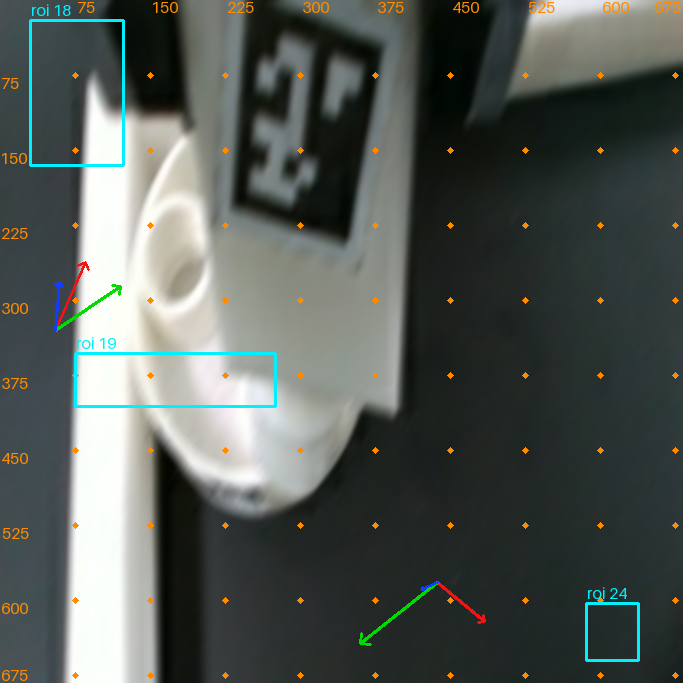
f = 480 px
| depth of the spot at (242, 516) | 8.1 inches |
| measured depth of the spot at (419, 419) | 8.4 inches |
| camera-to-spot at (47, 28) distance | 10.5 inches |
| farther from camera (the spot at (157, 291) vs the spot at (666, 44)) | the spot at (666, 44) |
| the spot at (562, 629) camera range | 7.6 inches |
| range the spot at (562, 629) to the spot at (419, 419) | 2.9 inches |
